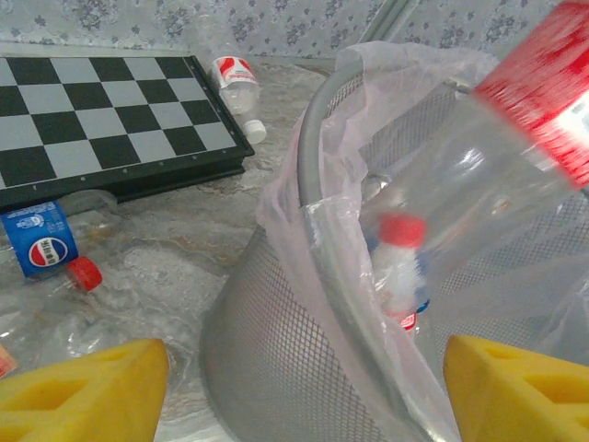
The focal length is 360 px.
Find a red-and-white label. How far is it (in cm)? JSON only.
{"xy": [230, 69], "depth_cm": 49.4}
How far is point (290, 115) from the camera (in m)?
0.601
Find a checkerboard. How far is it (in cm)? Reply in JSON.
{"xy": [133, 128], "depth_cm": 40.2}
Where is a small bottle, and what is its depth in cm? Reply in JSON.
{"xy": [46, 235], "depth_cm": 29.1}
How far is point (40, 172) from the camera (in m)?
0.331
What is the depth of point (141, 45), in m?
0.546
